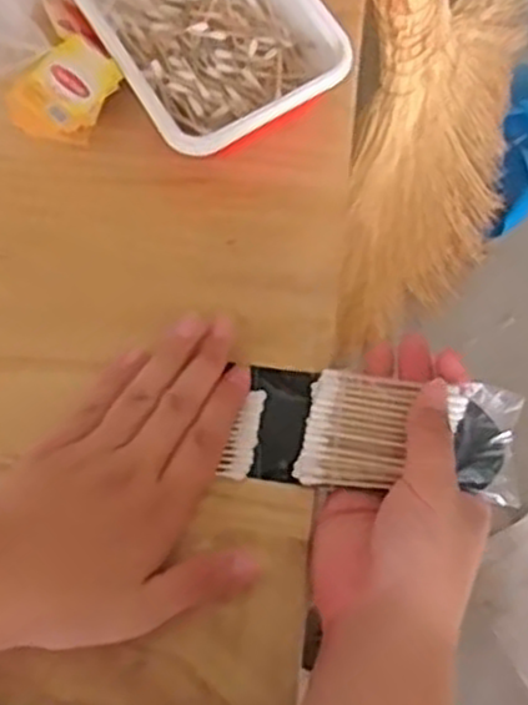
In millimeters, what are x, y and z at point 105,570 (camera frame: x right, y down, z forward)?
(-71, 98, 393)

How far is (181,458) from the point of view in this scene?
0.441 m

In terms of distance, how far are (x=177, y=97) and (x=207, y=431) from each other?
0.193 m

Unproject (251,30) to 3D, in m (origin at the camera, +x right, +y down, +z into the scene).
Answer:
(-0.008, -0.182, 0.532)

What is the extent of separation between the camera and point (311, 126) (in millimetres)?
532

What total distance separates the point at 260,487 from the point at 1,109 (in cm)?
26.3

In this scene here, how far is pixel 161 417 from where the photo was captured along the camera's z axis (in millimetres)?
449

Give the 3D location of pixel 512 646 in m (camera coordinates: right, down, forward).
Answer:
(0.246, 0.294, 0.883)

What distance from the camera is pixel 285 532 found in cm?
44.8

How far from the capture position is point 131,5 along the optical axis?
538 millimetres

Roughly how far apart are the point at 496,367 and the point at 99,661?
27.09 inches

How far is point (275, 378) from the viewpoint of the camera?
477mm

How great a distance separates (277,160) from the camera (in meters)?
0.523

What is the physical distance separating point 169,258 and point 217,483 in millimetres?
130

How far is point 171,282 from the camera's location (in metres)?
0.498

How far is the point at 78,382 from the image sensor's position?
476 millimetres

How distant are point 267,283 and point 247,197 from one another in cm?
5.2
